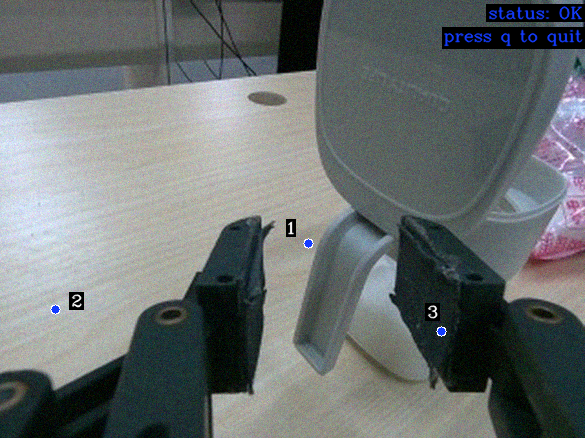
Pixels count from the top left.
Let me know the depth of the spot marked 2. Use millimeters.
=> 207 mm
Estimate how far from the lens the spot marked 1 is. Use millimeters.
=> 274 mm
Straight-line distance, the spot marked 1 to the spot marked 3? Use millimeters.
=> 197 mm
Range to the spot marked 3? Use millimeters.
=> 78 mm
